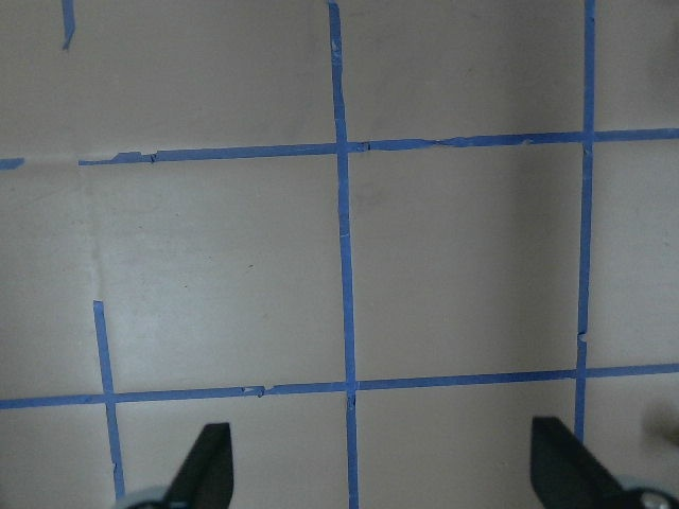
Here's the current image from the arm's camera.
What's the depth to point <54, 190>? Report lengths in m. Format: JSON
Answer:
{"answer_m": 0.47}
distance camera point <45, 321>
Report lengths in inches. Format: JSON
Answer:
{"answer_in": 19}
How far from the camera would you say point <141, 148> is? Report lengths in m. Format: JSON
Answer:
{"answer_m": 0.47}
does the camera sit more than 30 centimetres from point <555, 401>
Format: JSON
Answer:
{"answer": true}
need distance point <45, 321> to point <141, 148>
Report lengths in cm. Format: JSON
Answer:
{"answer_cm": 20}
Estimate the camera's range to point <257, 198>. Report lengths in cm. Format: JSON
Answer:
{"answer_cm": 48}
